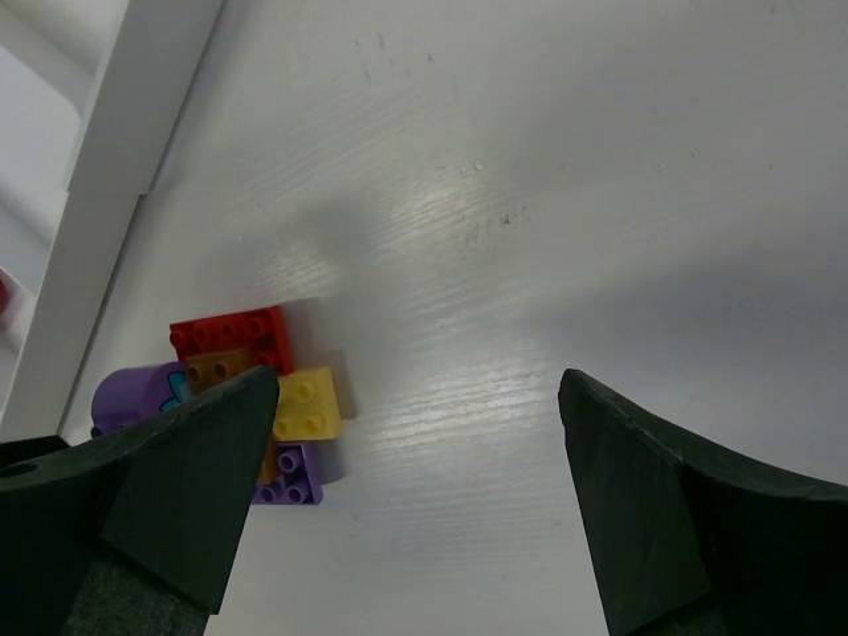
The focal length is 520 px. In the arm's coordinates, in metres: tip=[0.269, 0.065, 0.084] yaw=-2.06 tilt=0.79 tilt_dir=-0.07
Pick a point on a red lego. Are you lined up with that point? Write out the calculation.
Red lego: at (257, 330)
Spot straight below the gripper: (490, 331)
Gap right in the image ≈ -0.104 m
Gap up in the image ≈ -0.004 m
Image right, in the arm's axes = (cos(yaw), sin(yaw)) = (cos(-2.06), sin(-2.06)) = (-0.470, -0.883)
Image up, in the arm's axes = (-sin(yaw), cos(yaw)) = (0.883, -0.470)
Move = gap right · image right + gap up · image up = -0.104 · (-0.470, -0.883) + (-0.004) · (0.883, -0.470) = (0.045, 0.094) m
Target = tip + move = (0.269, 0.065) + (0.045, 0.094) = (0.314, 0.159) m
Distance to move = √(0.045² + 0.094²) = 0.104 m
Lined up (within 0.02 m)? 0.104 ≥ 0.02, so no
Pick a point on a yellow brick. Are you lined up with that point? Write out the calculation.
Yellow brick: at (308, 410)
Spot straight below the gripper: (490, 331)
Gap right in the image ≈ -0.078 m
Gap up in the image ≈ -0.038 m
Image right, in the arm's axes = (cos(yaw), sin(yaw)) = (cos(-2.06), sin(-2.06)) = (-0.470, -0.883)
Image up, in the arm's axes = (-sin(yaw), cos(yaw)) = (0.883, -0.470)
Move = gap right · image right + gap up · image up = -0.078 · (-0.470, -0.883) + (-0.038) · (0.883, -0.470) = (0.003, 0.087) m
Target = tip + move = (0.269, 0.065) + (0.003, 0.087) = (0.272, 0.152) m
Distance to move = √(0.003² + 0.087²) = 0.087 m
Lined up (within 0.02 m)? 0.087 ≥ 0.02, so no
